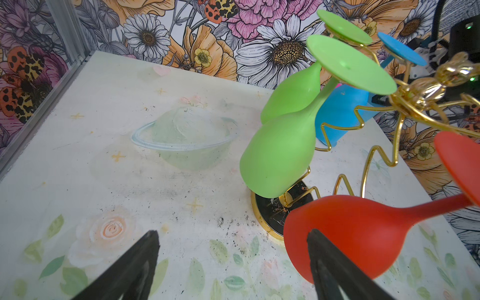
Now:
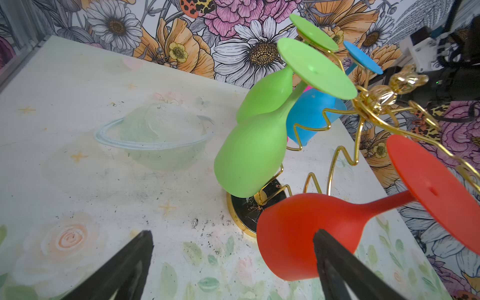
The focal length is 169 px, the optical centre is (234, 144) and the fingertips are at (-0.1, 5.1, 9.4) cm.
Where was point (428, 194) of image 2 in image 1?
out of view
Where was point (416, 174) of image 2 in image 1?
[472, 173]
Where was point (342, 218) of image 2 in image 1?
[379, 222]
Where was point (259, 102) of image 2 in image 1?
[284, 102]
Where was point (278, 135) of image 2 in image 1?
[306, 134]
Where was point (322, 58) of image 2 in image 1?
[355, 52]
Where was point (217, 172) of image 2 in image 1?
[242, 172]
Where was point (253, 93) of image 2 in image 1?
[277, 93]
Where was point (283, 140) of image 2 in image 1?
[311, 140]
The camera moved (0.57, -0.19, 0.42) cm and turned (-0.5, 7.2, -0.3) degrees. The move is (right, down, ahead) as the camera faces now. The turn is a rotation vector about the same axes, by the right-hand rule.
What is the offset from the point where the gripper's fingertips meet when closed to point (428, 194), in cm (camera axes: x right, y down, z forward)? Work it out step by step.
In image 1: out of view, so can't triangulate
Depth by eye ~ 10.0 cm
Right of the camera ~ 11.5 cm
Down from the camera ~ 2.7 cm
Offset = (right, down, depth) - fingertips = (11.5, 2.7, 10.0) - (-0.1, 5.1, 9.4) = (11.6, -2.4, 0.6) cm
Would the fingertips close on that exact spot? no
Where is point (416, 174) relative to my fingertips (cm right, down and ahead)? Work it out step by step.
In image 1: (472, 173)
Lens distortion: small
Without the rotation = (472, 173) rotated by (0.5, -7.2, 0.3) degrees = (418, 168)
Parallax in y = 168 - 174 = -6 px, too small to triangulate
Depth by eye ~ 10.7 cm
Right of the camera = (x - centre x) * depth / focal length = (416 - 234) * 10.7 / 169 = 11.5 cm
Down from the camera = (y - centre y) * depth / focal length = (174 - 144) * 10.7 / 169 = 1.9 cm
Offset = (right, down, depth) - fingertips = (11.5, 1.9, 10.7) - (-0.1, 5.1, 9.4) = (11.6, -3.2, 1.3) cm
Would the fingertips close on that exact spot? no
